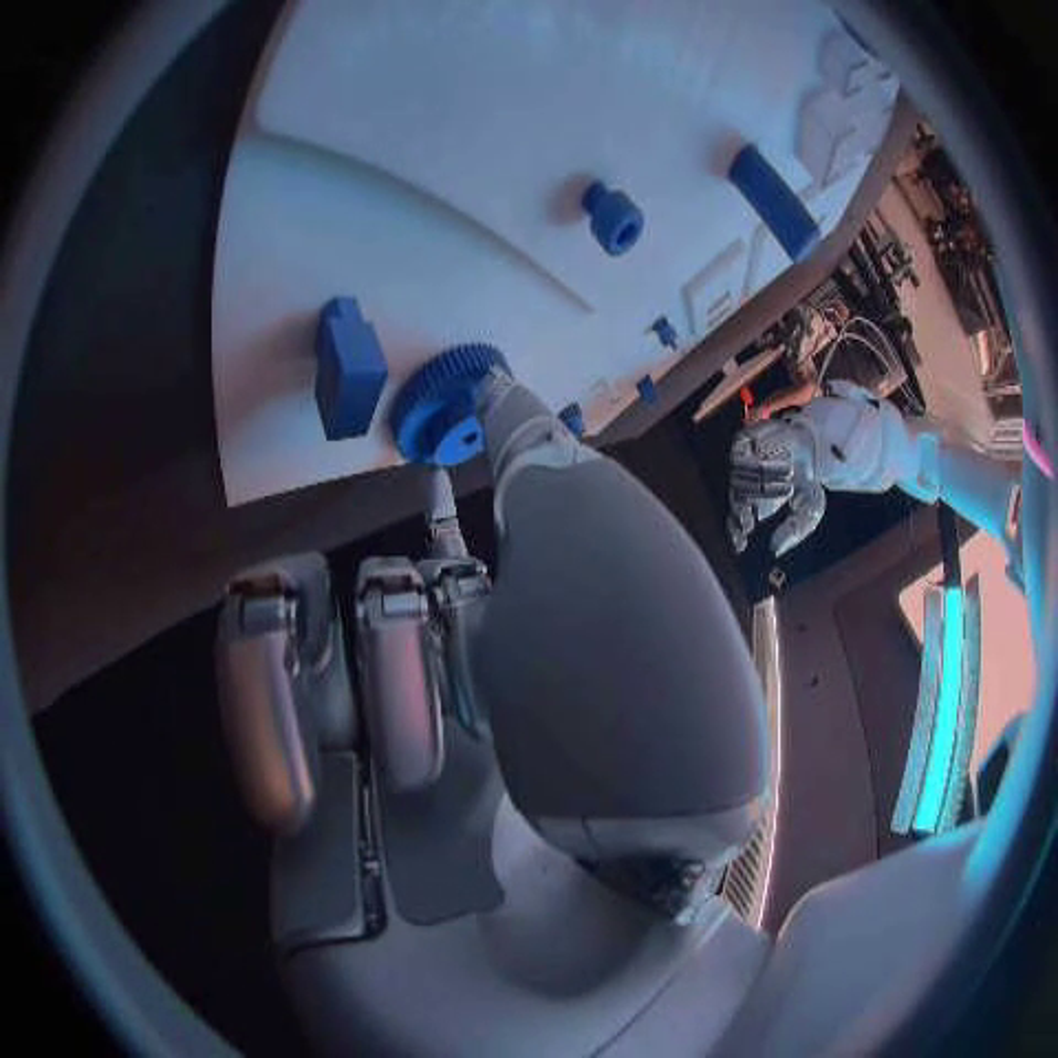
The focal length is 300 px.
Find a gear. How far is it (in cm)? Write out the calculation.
Location: (450, 402)
Endpoints: (425, 463), (463, 345)
Size in pixels = √((463 − 425)² + (463 − 345)²) = 124 px
Real size ≈ 4.6 cm
Distance = focal length × real size / size in pixels = 300 × 4.6 / 124 = 11.1 cm
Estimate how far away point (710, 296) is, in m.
0.168
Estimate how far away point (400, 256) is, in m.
0.061
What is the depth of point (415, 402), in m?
0.104
